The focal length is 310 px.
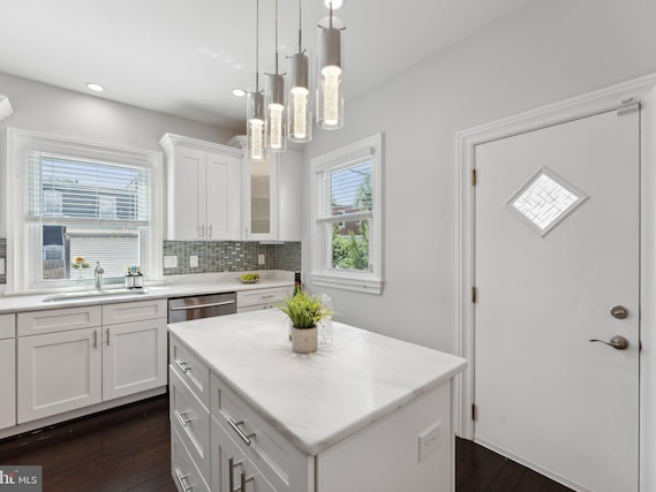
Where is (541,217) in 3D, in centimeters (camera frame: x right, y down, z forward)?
(124, -17, 181)

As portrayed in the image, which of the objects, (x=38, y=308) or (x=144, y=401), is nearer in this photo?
(x=38, y=308)

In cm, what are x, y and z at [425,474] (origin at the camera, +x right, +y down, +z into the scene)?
(33, 76, 105)

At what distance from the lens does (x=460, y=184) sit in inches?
85.5

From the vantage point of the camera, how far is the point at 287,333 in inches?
62.2

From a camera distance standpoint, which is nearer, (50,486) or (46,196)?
(50,486)

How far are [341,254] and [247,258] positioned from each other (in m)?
1.37

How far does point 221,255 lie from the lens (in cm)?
382

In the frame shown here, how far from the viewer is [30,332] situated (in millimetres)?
2244

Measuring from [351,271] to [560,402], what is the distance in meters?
1.93

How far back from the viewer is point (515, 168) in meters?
1.92

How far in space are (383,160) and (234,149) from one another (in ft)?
5.79

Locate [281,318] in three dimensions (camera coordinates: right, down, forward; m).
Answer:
(-0.28, 0.44, 1.89)

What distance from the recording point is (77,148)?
292 centimetres

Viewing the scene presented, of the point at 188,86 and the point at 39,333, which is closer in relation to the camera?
the point at 39,333

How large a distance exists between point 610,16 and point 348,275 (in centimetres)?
247

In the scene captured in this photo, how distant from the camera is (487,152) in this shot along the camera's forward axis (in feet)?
6.74

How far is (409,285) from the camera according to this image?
252 centimetres

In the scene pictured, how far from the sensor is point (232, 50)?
92.7 inches

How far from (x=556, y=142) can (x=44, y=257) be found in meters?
4.01

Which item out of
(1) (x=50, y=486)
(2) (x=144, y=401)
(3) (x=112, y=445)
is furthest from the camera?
(2) (x=144, y=401)

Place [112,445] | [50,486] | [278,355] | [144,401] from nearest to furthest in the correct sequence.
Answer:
[278,355] → [50,486] → [112,445] → [144,401]

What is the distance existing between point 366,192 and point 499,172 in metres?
1.27
